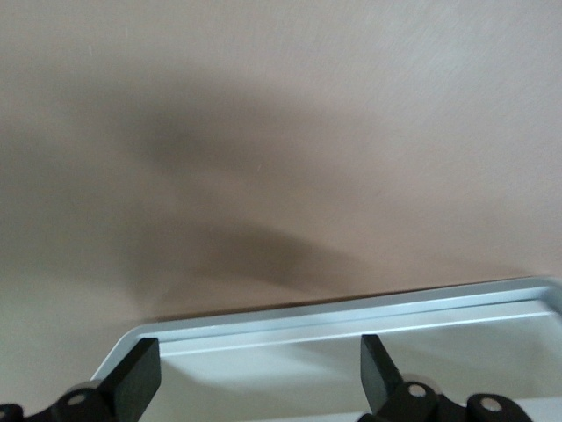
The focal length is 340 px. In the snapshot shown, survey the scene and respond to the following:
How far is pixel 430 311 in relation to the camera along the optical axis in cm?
20.0

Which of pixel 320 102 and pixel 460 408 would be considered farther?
pixel 320 102

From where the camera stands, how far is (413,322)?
195 mm

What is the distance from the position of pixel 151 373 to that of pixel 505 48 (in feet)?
0.70

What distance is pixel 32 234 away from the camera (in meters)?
0.22

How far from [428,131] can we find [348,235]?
0.235 ft

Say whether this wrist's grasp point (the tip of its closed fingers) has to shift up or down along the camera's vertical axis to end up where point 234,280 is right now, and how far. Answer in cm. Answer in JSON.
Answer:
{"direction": "up", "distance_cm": 2.0}

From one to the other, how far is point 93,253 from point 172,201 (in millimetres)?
70

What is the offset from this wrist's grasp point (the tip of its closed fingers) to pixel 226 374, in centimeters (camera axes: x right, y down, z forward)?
(-2.6, 3.9, 5.1)

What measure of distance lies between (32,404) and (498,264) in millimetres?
378

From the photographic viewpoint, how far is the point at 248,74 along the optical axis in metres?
0.17

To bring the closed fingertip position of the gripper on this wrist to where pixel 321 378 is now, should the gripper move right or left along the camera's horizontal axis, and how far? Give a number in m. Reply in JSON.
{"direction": "right", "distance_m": 0.034}

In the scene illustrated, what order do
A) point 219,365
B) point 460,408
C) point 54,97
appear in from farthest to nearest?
point 219,365
point 54,97
point 460,408

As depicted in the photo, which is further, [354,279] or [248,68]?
[354,279]

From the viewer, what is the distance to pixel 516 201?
0.611 ft

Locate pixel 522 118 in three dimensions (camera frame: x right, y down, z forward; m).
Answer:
(0.119, -0.048, 0.169)

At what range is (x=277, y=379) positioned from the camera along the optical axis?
0.697 feet

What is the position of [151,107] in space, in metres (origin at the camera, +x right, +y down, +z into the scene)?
(-0.071, -0.057, 0.182)

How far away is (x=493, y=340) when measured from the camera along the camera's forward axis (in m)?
0.19

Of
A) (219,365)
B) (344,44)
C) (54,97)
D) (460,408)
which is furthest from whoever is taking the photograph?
(219,365)

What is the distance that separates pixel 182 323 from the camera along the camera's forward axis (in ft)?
0.74

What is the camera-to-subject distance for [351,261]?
0.688 feet

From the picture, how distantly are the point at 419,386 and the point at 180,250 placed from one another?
0.520 feet

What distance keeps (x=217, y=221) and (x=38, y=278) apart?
0.14 metres

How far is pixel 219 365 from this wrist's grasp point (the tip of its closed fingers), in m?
0.07

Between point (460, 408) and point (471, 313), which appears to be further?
point (471, 313)

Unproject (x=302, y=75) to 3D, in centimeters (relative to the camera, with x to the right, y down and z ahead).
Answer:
(0.9, -7.0, 16.9)
